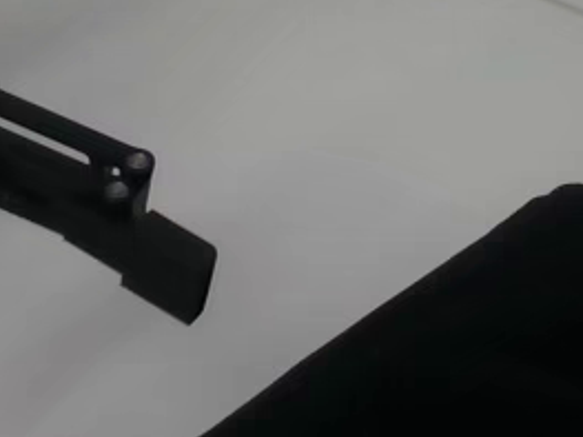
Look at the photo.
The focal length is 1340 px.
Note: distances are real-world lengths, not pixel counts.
Distance of the point at (391,216) relative to the point at (231,220)? Roughly is fine.
6 cm
Can you tell how far the point at (417,145) is from the camera? Roughly is fine.
50 cm
Does the point at (231,220) or the point at (402,12) sit farther from the camera?
the point at (402,12)
distance camera the point at (202,344)
Roughly is fine.
45 cm
